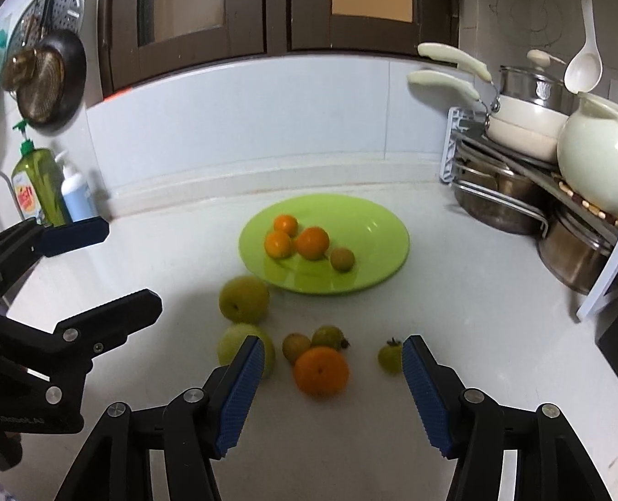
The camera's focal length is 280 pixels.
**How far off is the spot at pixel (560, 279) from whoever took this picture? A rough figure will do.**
Approximately 0.28 m.

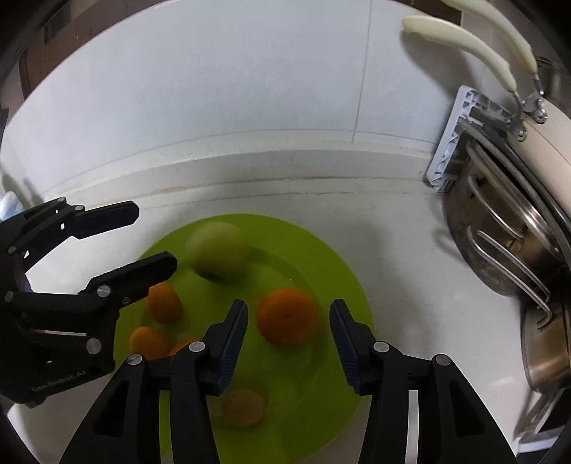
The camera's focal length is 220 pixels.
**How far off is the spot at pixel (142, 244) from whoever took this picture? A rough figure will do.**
Approximately 0.22 m.

